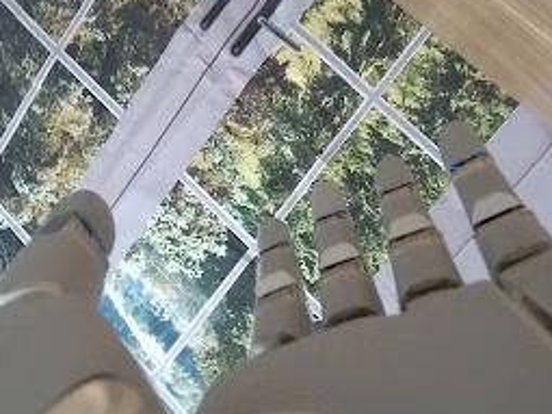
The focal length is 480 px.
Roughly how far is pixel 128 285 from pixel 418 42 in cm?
41.3

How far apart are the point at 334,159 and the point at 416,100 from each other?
101 millimetres

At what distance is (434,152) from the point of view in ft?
1.65

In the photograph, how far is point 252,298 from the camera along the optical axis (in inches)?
21.39

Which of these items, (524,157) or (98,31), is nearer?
(524,157)

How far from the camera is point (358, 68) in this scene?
20.12 inches

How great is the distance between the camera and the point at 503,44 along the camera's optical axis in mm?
386

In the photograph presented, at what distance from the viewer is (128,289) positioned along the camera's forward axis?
578mm

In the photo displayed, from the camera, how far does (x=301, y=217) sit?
527 mm

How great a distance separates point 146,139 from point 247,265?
181 millimetres

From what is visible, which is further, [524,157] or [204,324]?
[204,324]

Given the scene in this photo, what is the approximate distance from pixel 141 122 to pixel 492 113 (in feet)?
1.26

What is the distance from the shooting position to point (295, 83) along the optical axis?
0.52 m

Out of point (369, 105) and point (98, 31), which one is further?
point (98, 31)

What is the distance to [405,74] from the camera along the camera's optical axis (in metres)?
0.50

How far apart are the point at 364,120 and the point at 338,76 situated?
0.167 ft

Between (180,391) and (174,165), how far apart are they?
0.797 ft

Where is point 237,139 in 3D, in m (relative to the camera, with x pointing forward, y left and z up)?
(0.539, 0.044, 0.069)

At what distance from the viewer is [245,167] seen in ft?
1.77

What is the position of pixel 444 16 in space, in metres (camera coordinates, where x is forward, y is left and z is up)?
(0.433, -0.151, 0.157)

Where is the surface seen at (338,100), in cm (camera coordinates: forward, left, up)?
(51.6, -6.7, 10.5)
